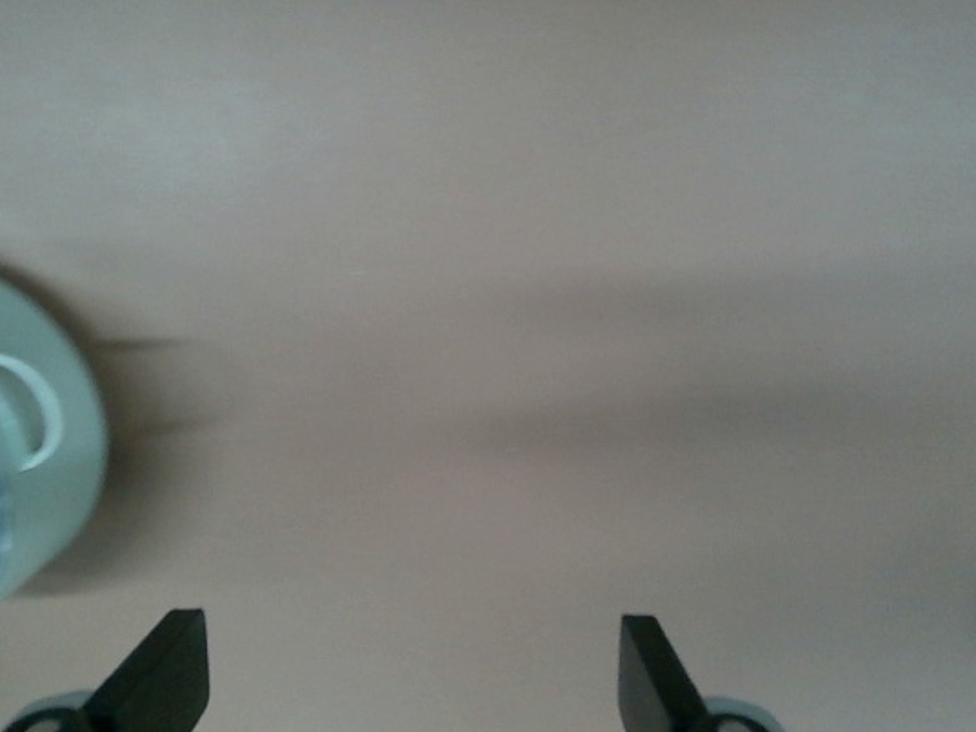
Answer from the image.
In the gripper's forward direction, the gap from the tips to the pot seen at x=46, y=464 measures 26 centimeters.
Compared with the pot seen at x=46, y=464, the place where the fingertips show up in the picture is lower.
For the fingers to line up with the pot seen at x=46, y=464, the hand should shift 24 centimeters to the left.
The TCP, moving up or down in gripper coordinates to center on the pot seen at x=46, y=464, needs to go 2 centimeters down.
